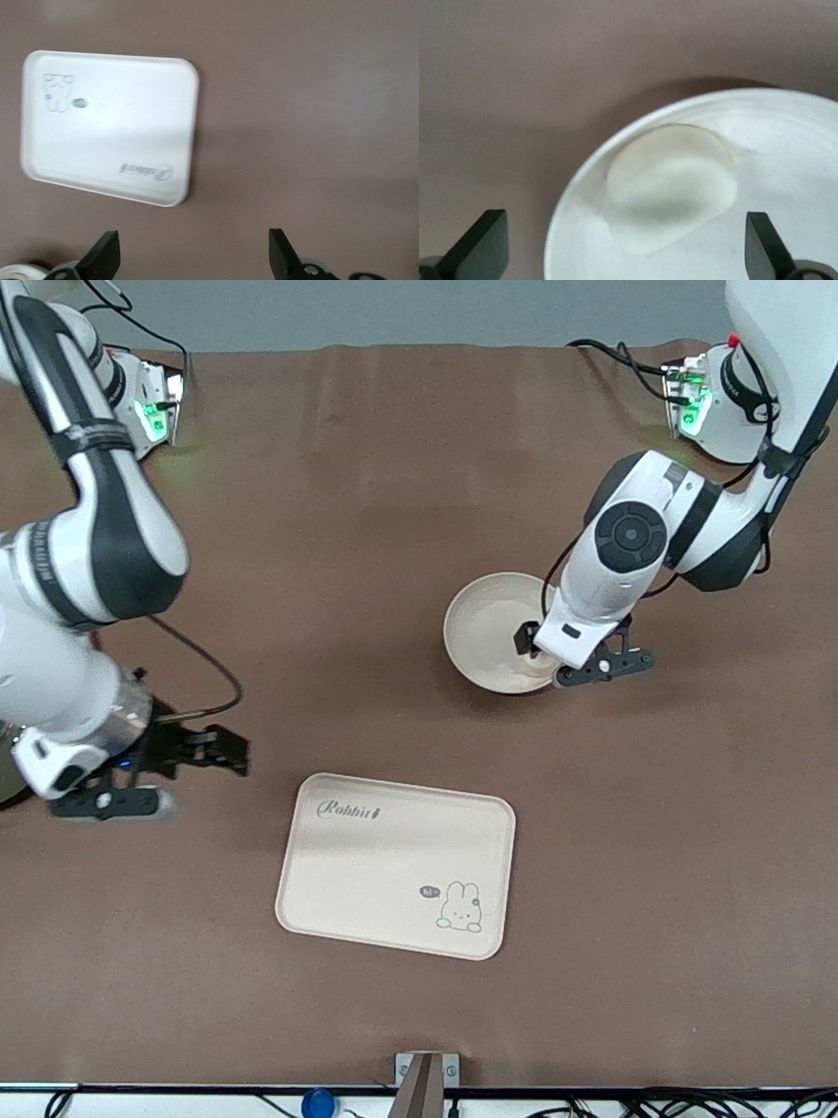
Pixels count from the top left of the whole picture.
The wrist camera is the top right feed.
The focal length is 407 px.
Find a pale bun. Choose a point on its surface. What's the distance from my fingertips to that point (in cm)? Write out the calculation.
Where the fingertips would meet: at (626, 235), depth ~ 16.4 cm
Pale bun: at (671, 188), depth ~ 19.8 cm
Forward = object depth - fingertip depth = 19.8 - 16.4 = 3.4 cm
Right of the fingertips ~ 2.0 cm
Down from the fingertips ~ -1.1 cm
Total distance = sqrt(forward**2 + right**2 + down**2) = sqrt(3.4**2 + 2.0**2 + (-1.1)**2) = 4.1 cm
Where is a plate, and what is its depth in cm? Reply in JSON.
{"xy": [837, 172], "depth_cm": 20.7}
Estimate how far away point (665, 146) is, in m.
0.196
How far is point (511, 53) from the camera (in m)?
0.197
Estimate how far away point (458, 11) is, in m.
0.192
